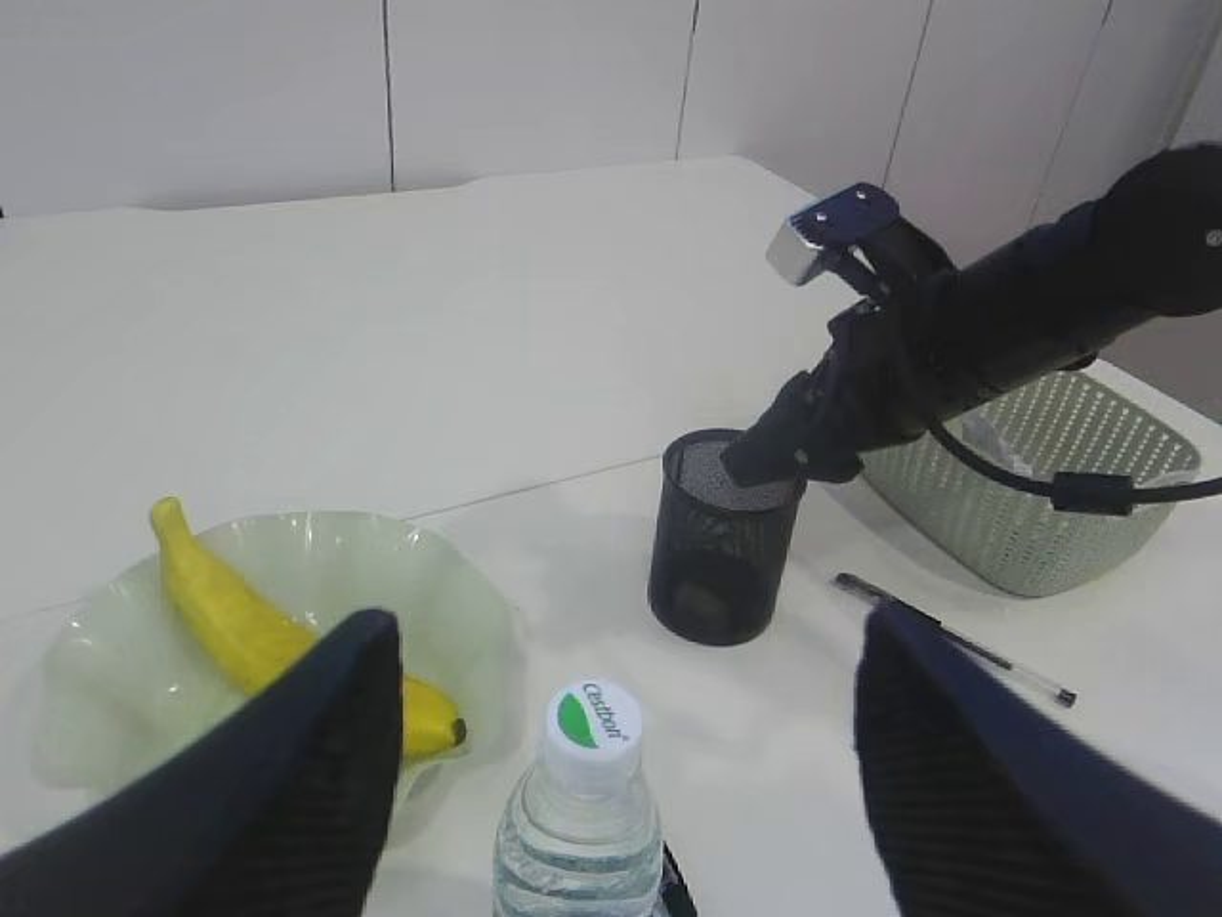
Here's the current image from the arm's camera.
Input: Depth to the yellow banana, please. Use centimeters.
Output: 49.0
Input: Depth to the basket, please. Use centimeters.
Output: 70.2
Input: Depth to the bottle cap, please. Use centimeters.
Output: 28.7
